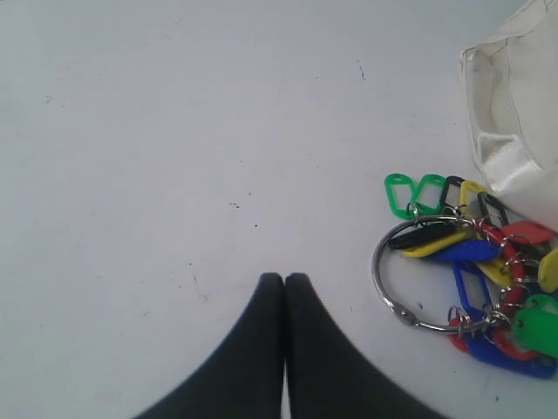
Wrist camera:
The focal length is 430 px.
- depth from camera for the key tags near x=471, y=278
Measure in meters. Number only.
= 0.269
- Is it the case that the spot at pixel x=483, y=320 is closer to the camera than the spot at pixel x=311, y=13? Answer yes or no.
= yes
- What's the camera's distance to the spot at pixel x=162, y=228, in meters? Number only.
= 0.315
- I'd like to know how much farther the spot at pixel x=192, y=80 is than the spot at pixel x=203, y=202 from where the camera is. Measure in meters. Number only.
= 0.142
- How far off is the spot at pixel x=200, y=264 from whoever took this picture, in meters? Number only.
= 0.289
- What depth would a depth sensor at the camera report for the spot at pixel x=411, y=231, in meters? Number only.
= 0.290
